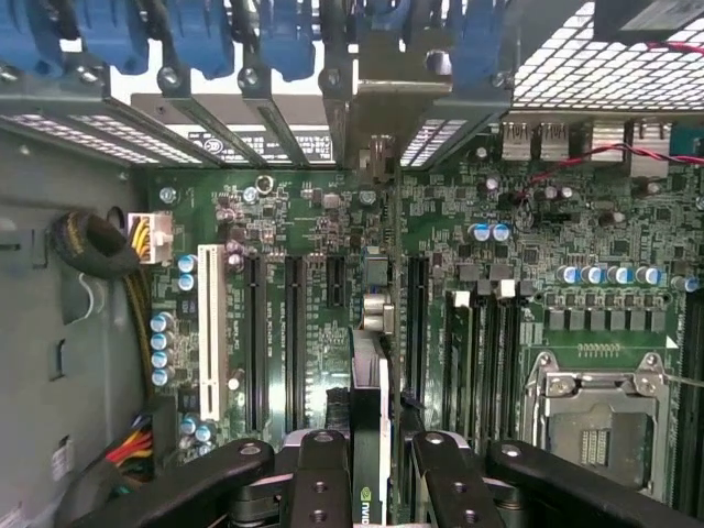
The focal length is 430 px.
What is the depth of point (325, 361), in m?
0.221
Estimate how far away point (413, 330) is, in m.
0.219
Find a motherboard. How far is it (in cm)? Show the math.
Position in the image: (534, 299)
Opposite edges: (165, 317), (682, 333)
Span in pixels = √((682 - 165)² + (333 - 317)²) = 517 px
Real span ≈ 26.5 cm
Distance = focal length · real span / span in pixels = 430 · 26.5 / 517 = 22.0 cm
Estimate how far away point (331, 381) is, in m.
0.221
